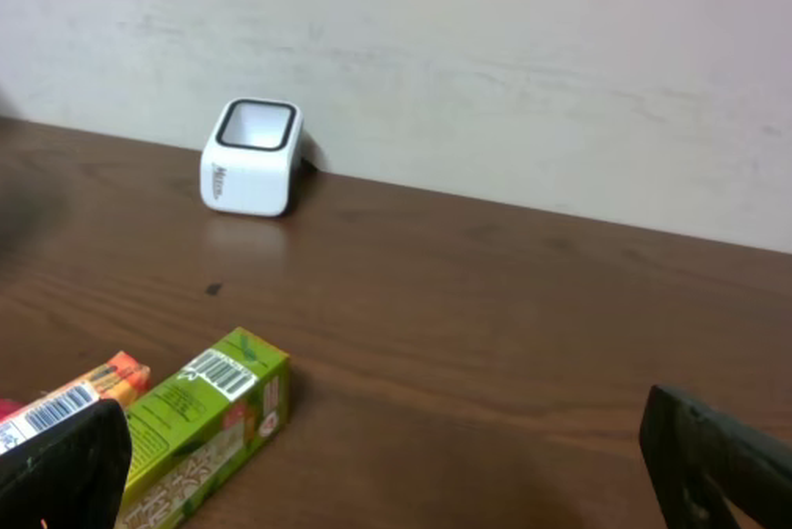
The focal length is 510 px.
Counting only the direction the gripper points, the orange packet seen at column 116, row 380 is ahead of the jaw tips by 0.121 m.
Compared with the jaws, the barcode seen at column 63, row 402 is off to the left.
The depth of the green box seen at column 207, row 418 is 0.221 m.
To reach the white scanner seen at column 251, row 146, the hand has to go left.
